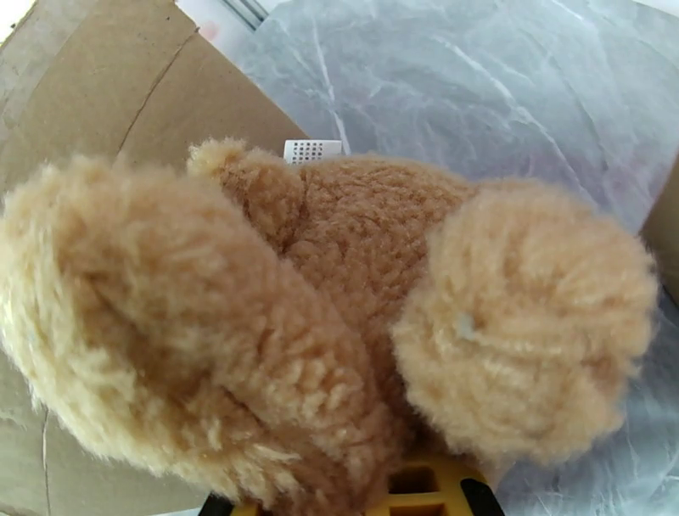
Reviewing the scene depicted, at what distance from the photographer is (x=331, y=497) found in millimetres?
52

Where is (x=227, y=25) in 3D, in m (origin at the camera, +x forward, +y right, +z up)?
(0.442, -0.192, 0.364)

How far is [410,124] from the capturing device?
0.798 feet

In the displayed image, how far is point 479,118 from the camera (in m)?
0.22

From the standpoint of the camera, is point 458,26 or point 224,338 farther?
point 458,26

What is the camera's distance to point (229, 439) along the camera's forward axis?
5.0 cm

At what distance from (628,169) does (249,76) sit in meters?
0.40

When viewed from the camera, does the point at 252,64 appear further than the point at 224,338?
Yes

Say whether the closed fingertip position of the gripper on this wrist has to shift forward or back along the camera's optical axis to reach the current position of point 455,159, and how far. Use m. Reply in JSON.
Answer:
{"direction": "forward", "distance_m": 0.128}

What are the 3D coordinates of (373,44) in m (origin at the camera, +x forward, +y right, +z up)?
(0.292, 0.022, 0.202)

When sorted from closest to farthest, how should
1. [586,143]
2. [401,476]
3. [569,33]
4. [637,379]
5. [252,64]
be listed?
1. [401,476]
2. [637,379]
3. [586,143]
4. [569,33]
5. [252,64]

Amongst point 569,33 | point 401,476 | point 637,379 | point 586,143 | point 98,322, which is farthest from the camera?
point 569,33

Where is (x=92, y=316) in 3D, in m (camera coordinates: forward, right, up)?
(0.043, -0.039, -0.009)

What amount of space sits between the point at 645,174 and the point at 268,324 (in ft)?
0.73

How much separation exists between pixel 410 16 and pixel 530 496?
0.39m

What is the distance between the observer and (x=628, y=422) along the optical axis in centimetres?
12.2

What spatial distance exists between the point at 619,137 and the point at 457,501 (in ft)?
0.73

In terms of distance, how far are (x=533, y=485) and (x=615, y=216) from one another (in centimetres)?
15.3

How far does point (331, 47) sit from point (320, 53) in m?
0.01

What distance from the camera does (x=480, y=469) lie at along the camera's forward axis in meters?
0.06

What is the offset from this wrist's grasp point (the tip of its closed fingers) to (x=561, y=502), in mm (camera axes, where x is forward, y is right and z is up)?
(35, 110, -80)

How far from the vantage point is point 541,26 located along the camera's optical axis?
21.1 cm

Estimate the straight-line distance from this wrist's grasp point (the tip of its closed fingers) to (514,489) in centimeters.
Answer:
12.2

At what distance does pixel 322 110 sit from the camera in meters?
0.29

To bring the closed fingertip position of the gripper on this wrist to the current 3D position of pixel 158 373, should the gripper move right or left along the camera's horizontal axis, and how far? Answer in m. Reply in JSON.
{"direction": "left", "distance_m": 0.033}

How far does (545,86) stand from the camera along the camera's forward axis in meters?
0.20

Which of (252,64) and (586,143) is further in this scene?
(252,64)
